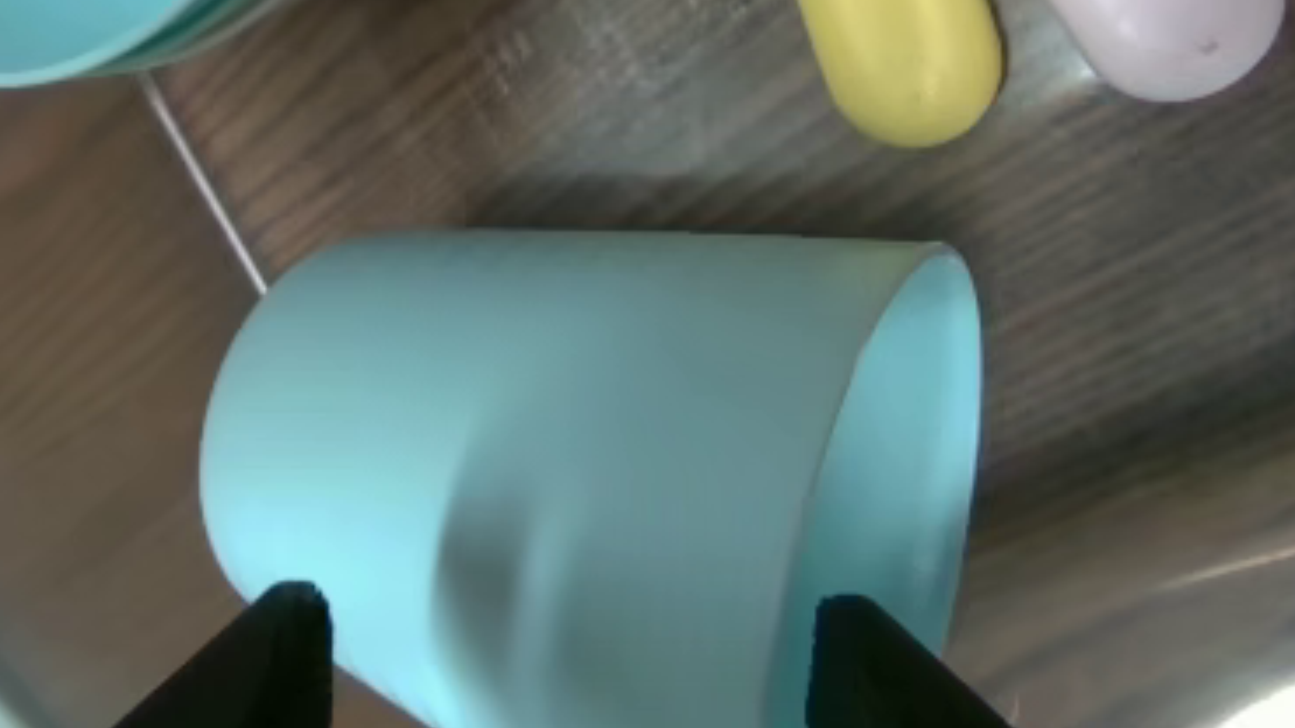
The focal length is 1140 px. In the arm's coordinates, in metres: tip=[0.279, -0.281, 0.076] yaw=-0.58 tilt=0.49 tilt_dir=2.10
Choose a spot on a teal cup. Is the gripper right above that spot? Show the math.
Teal cup: at (582, 442)
Where the gripper would land: (639, 555)
Error right in the picture: about -0.009 m
Error up in the picture: about 0.006 m
Picture right, in the arm's axes = (cos(yaw), sin(yaw)) = (cos(-0.58), sin(-0.58)) = (0.836, -0.548)
Picture up, in the arm's axes = (-sin(yaw), cos(yaw)) = (0.548, 0.836)
Move = error right * picture right + error up * picture up = -0.009 * (0.836, -0.548) + 0.006 * (0.548, 0.836) = (-0.004, 0.010) m
Goal = tip + move = (0.279, -0.281) + (-0.004, 0.010) = (0.275, -0.271) m
Distance to move = sqrt((-0.004)^2 + 0.010^2) = 0.011 m
Lined up (within 0.02 m)? 0.011 < 0.02, so yes
